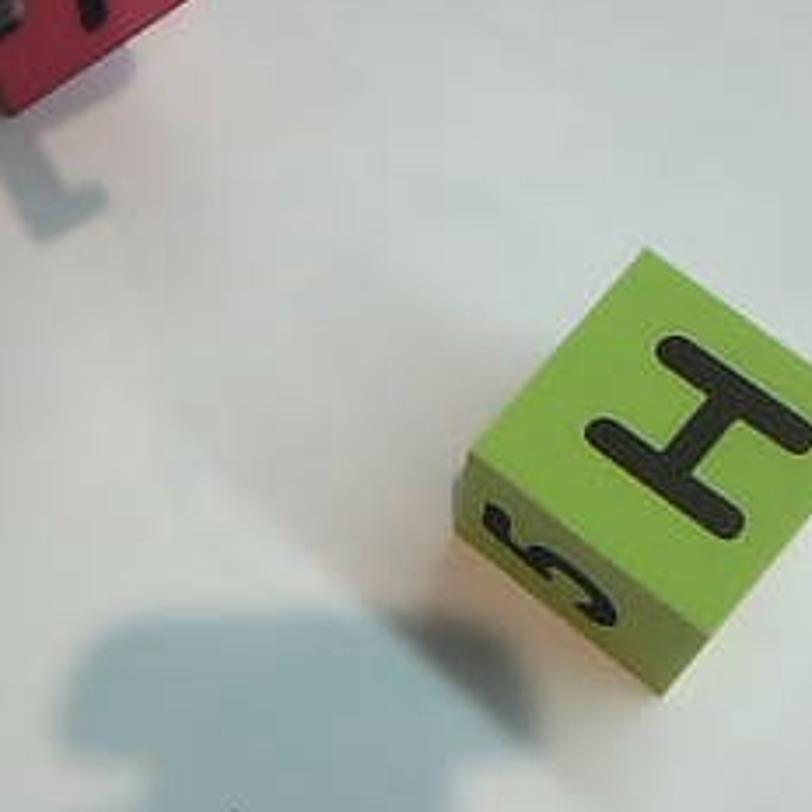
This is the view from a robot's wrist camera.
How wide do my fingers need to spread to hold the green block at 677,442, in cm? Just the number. 5.1
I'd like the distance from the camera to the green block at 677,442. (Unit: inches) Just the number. 10.8
